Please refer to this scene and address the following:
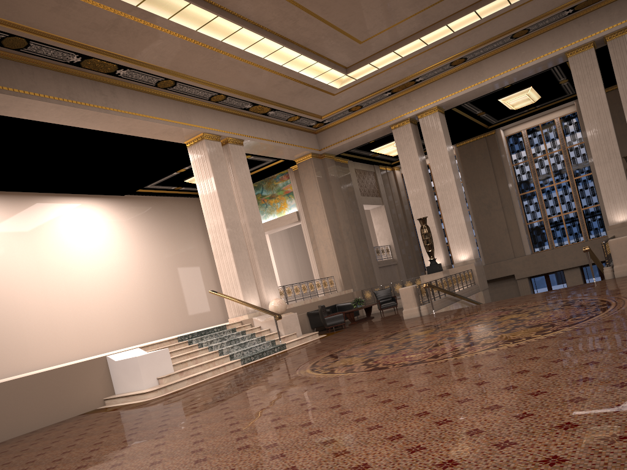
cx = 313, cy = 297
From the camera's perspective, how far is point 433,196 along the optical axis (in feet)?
62.8

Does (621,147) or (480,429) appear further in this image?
(621,147)

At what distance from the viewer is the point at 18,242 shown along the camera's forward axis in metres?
16.0

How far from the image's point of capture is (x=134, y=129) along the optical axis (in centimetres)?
1371

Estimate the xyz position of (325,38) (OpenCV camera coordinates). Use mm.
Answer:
(303, -6568, 13691)

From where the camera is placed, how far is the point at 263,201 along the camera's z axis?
2238 centimetres

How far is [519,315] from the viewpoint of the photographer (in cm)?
907

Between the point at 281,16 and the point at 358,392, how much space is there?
9.80m

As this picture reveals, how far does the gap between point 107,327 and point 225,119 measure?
7.81 metres

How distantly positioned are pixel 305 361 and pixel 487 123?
17.1 metres

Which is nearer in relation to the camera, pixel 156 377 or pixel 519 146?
pixel 156 377

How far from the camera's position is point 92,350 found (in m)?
17.3

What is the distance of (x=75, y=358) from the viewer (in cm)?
1674

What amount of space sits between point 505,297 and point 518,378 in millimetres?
21031

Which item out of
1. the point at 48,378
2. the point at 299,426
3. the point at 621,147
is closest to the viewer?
the point at 299,426

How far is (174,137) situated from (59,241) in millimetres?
5429

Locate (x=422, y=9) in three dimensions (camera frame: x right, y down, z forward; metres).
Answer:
(2.70, -7.16, 13.43)

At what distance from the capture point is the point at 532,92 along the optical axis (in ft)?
63.4

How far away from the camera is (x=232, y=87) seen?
1499 centimetres

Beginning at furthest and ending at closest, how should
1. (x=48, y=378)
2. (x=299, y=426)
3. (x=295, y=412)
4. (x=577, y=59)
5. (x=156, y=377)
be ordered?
(x=577, y=59)
(x=156, y=377)
(x=48, y=378)
(x=295, y=412)
(x=299, y=426)

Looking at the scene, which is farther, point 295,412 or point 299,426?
point 295,412

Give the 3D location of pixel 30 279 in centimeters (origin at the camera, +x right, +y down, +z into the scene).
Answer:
(-844, -51, 1611)

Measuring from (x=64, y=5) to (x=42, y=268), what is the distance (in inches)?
349
